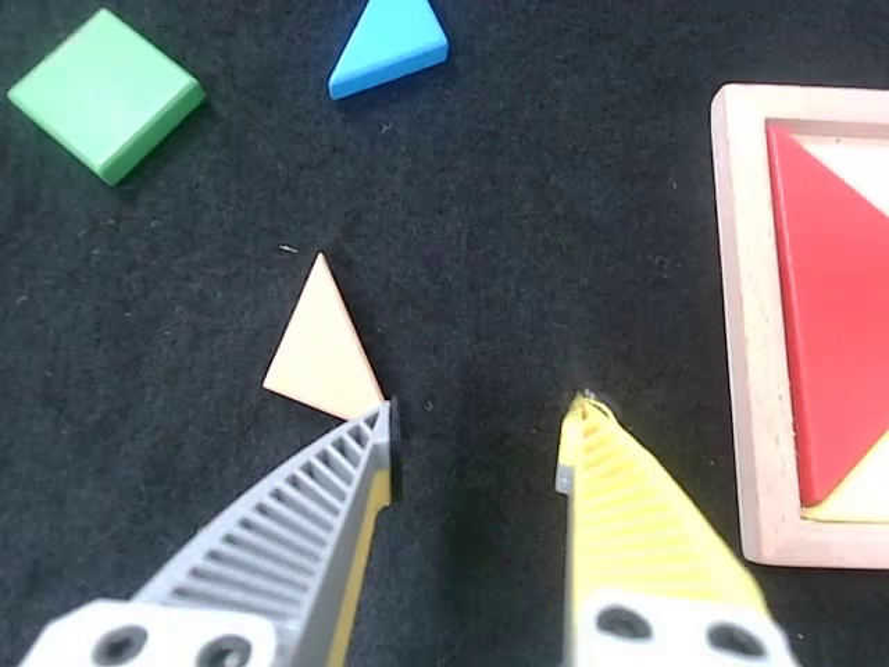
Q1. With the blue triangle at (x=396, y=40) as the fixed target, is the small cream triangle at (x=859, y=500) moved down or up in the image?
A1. up

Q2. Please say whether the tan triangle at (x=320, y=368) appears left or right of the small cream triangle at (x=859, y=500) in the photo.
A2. left

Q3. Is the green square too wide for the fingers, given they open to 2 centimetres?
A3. yes

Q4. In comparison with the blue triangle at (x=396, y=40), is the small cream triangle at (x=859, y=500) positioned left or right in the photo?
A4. right

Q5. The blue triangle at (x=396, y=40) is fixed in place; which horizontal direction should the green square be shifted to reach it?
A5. right

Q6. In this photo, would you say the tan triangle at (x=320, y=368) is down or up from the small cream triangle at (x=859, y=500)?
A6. up

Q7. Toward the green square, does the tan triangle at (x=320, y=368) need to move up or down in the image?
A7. up

